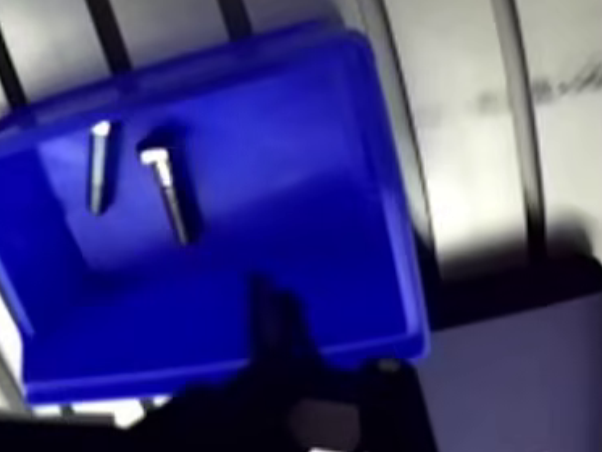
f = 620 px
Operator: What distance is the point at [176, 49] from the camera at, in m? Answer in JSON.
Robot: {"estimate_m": 0.227}
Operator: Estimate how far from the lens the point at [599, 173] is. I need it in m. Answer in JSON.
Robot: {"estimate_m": 0.240}
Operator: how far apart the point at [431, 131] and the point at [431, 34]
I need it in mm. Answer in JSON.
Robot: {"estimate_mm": 38}
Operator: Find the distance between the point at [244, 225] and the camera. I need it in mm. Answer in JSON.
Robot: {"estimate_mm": 255}
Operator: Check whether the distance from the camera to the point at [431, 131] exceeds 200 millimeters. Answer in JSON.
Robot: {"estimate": true}
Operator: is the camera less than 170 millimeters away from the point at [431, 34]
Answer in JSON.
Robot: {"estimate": false}
